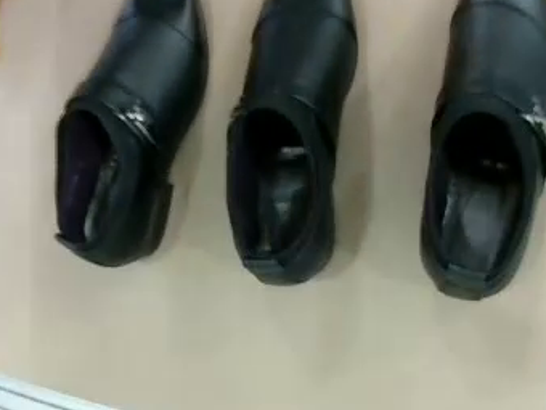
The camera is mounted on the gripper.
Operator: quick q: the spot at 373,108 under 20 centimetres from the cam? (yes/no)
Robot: No.
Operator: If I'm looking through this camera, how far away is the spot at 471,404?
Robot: 42.1 centimetres.
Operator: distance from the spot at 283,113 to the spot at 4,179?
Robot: 36.1 centimetres.
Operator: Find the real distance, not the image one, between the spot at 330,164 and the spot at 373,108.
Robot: 8.0 centimetres.
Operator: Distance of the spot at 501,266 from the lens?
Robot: 34.6 centimetres.
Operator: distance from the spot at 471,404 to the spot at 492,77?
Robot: 24.9 centimetres.
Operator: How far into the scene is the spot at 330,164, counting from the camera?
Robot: 41.1 centimetres.
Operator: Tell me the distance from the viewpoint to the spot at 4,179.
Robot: 58.3 centimetres.
